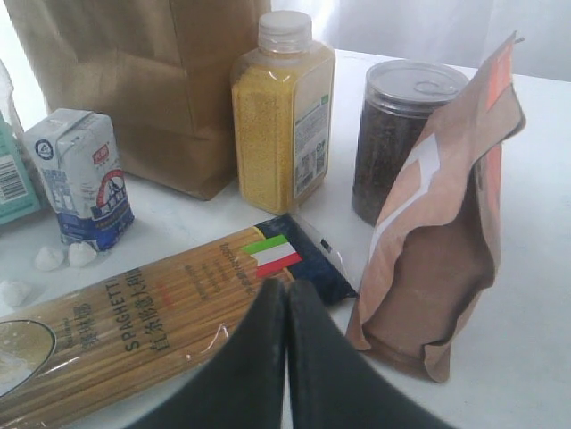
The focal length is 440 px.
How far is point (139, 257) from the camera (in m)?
0.350
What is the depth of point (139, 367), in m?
0.248
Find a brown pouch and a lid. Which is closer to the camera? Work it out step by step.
Brown pouch: pixel (434, 245), depth ≈ 22.0 cm
Lid: pixel (284, 33), depth ≈ 31.3 cm
Depths: 22.0 < 31.3
Answer: brown pouch
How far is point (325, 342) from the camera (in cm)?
8.4
